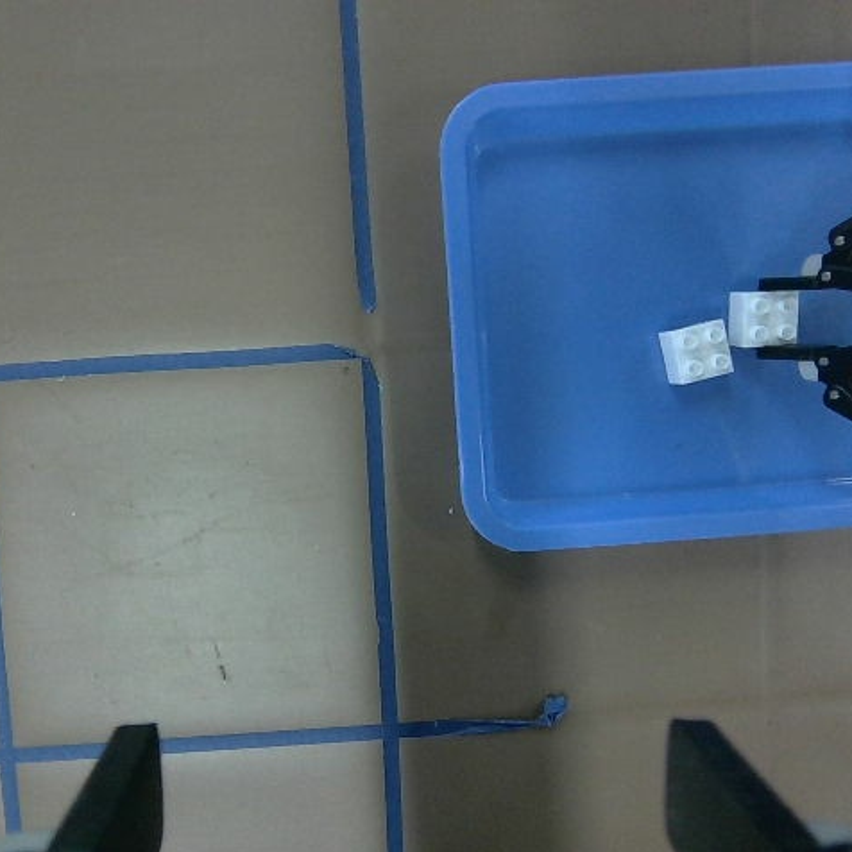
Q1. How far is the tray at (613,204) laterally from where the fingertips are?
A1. 14 cm to the right

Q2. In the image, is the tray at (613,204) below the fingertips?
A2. no

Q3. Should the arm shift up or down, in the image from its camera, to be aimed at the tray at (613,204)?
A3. up

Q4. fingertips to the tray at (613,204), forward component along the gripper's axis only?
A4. 36 cm

